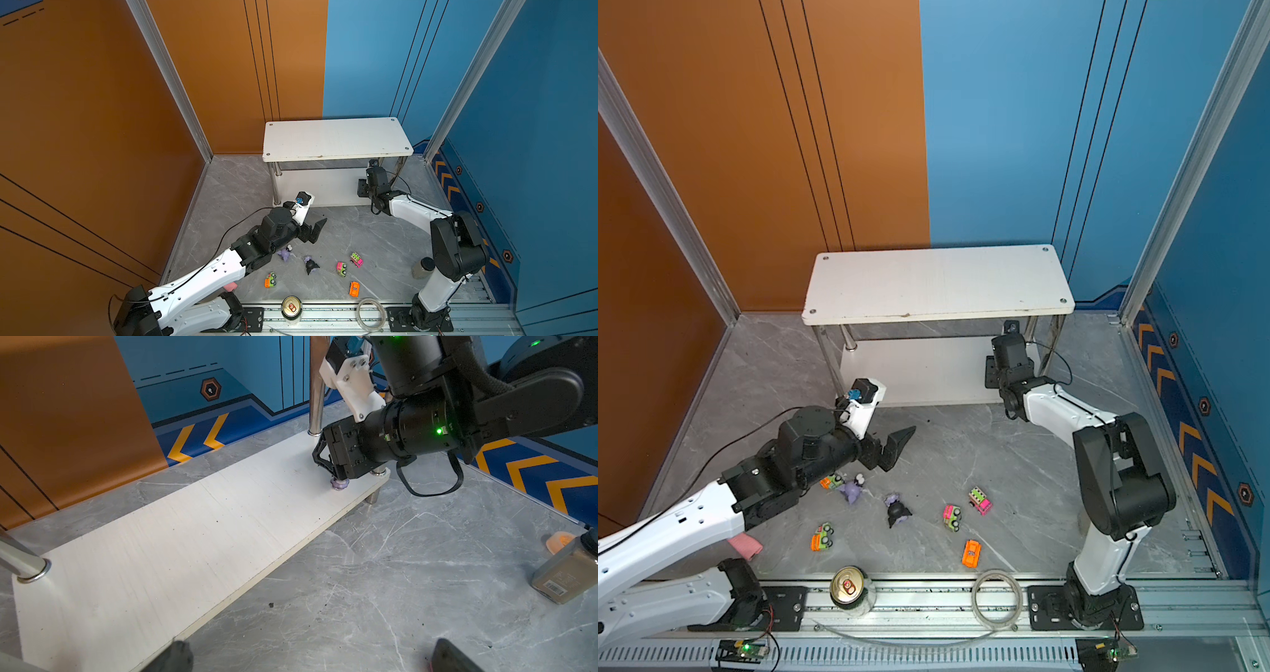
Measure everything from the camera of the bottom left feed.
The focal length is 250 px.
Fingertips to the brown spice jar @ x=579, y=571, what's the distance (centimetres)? Looks like 41.6cm.
